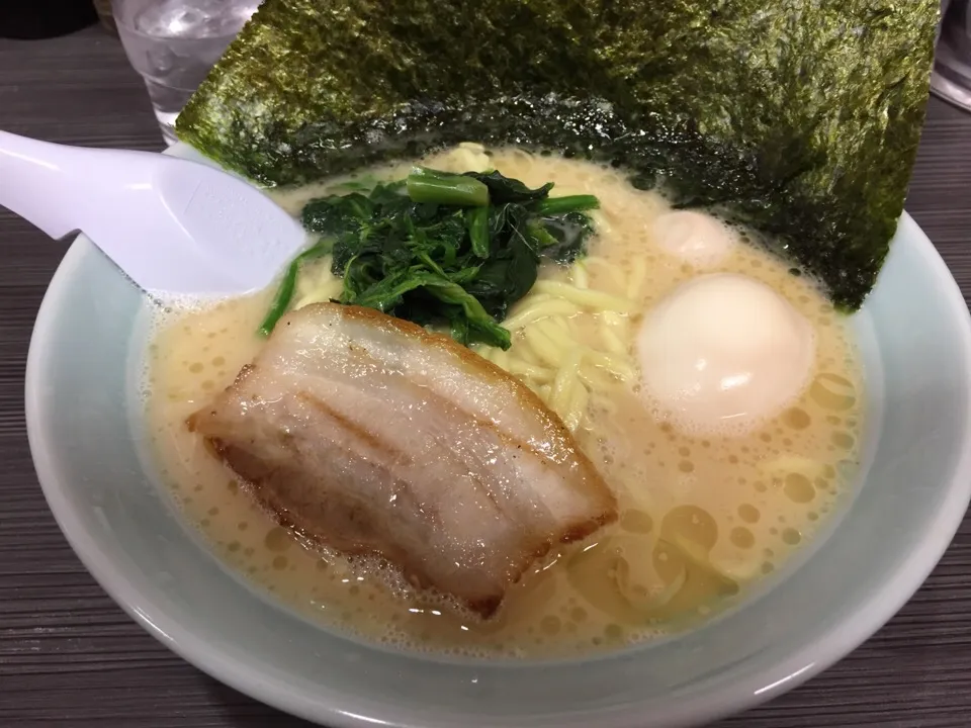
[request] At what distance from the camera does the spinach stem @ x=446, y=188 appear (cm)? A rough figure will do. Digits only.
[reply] 30
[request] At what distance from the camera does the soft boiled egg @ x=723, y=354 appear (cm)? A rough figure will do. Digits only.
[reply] 27
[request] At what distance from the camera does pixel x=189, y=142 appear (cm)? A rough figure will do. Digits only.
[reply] 31
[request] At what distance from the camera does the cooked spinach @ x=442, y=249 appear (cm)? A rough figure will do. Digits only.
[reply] 29
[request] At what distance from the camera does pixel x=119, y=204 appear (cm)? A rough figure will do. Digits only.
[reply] 28
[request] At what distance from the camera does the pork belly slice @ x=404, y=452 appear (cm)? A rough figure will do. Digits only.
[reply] 24
